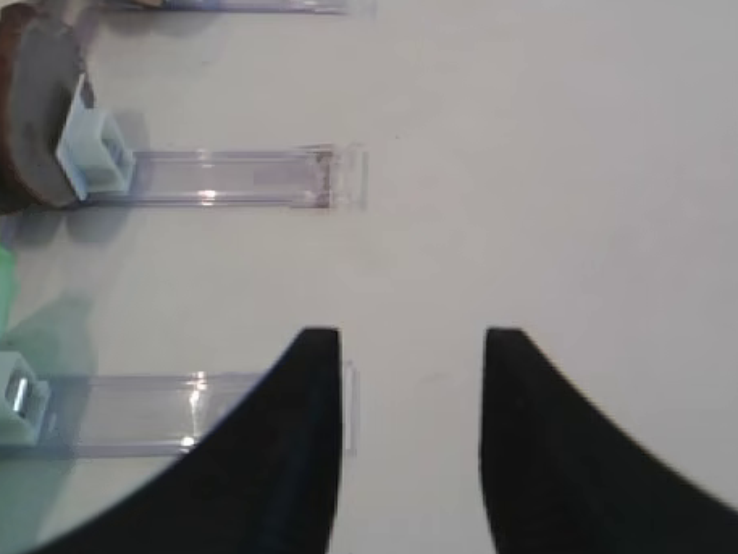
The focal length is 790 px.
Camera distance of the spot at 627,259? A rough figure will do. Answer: 38 cm
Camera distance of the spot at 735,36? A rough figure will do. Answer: 46 cm
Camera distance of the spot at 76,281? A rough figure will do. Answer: 38 cm
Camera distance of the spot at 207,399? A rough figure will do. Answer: 35 cm
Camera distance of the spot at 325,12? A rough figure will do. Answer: 48 cm
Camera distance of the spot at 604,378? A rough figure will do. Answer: 34 cm
